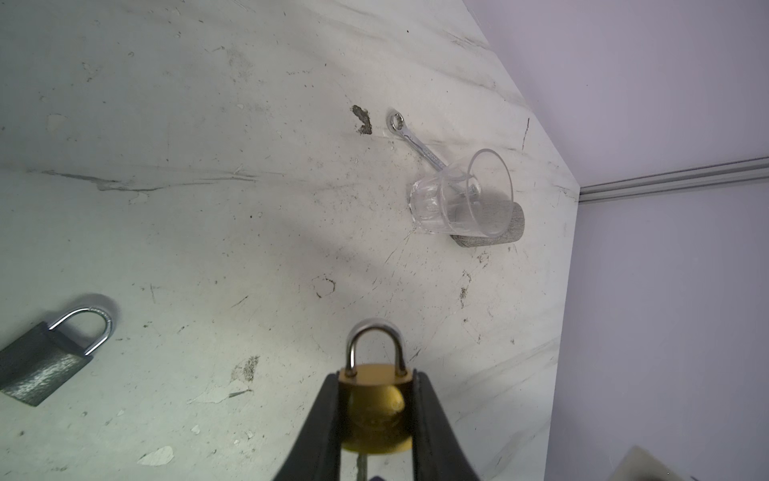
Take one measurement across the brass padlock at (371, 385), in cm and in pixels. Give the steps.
Real span ≈ 2.3 cm
Opposite edges: (340, 386), (412, 385)
Span in the image = √((412 - 340)² + (386 - 385)²) = 72 px
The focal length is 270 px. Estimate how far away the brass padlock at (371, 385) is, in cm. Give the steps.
Distance = focal length · real span / span in the image = 270 · 2.3 / 72 = 8.6 cm
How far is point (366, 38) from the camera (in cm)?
30.1
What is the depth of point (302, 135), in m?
0.253
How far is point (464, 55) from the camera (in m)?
0.407
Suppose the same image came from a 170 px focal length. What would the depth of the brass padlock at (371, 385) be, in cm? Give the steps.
Distance = focal length · real span / span in the image = 170 · 2.3 / 72 = 5.4 cm
